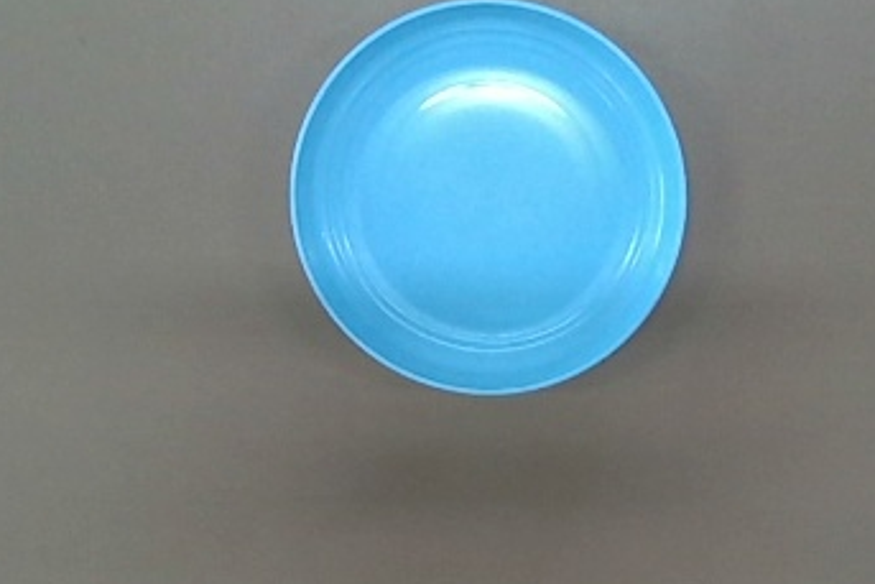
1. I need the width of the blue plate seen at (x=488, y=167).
about 0.196 m
